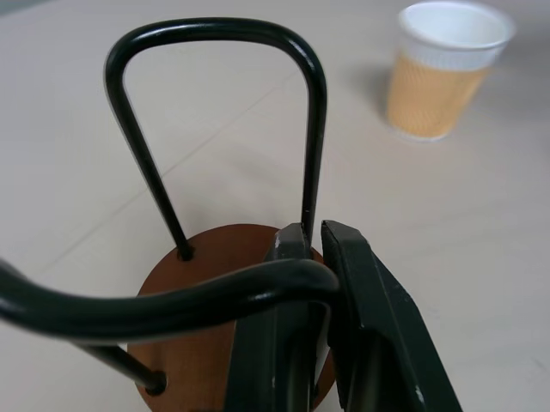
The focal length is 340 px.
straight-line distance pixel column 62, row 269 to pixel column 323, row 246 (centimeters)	18
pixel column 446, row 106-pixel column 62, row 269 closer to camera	pixel column 62, row 269
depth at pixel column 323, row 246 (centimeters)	9
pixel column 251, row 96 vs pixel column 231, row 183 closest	pixel column 231, row 183
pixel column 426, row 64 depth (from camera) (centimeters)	23
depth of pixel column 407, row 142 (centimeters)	28
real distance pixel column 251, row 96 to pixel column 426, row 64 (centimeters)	15
